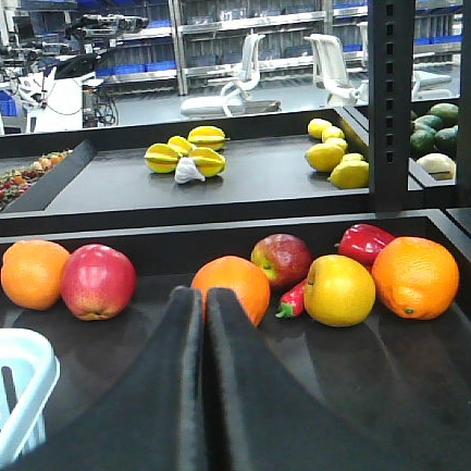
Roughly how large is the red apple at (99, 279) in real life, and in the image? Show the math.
Actual span ≈ 9.5 cm
Endpoints: (86, 319), (110, 247)
Span in pixels = √((110 - 86)² + (319 - 247)²) = 76 px
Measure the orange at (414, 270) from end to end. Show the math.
Actual span ≈ 9.3 cm
Endpoints: (412, 318), (417, 238)
Span in pixels = √((417 - 412)² + (318 - 238)²) = 80 px
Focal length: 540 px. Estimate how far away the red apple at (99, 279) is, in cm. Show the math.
Distance = focal length × actual span / span in pixels = 540 × 9.5 / 76 = 67.5 cm
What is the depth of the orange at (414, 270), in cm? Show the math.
Distance = focal length × actual span / span in pixels = 540 × 9.3 / 80 = 62.8 cm
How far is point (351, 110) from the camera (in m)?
1.475
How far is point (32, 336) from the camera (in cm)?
38.8
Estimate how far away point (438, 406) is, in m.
0.501
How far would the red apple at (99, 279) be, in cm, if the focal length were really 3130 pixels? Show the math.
Distance = focal length × actual span / span in pixels = 3130 × 9.5 / 76 = 391.2 cm
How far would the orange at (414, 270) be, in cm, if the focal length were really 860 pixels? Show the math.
Distance = focal length × actual span / span in pixels = 860 × 9.3 / 80 = 100.0 cm
